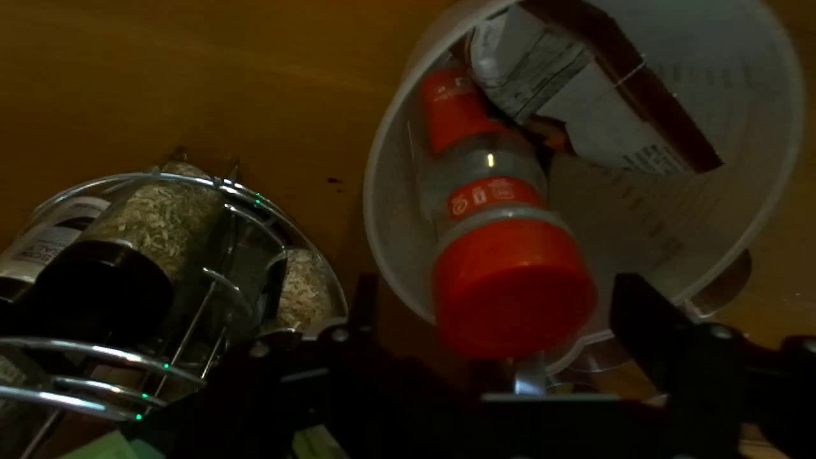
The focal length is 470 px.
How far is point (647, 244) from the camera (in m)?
0.20
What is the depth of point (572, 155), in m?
0.20
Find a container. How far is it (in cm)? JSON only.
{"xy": [511, 284], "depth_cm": 14.0}
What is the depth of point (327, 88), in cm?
24.8
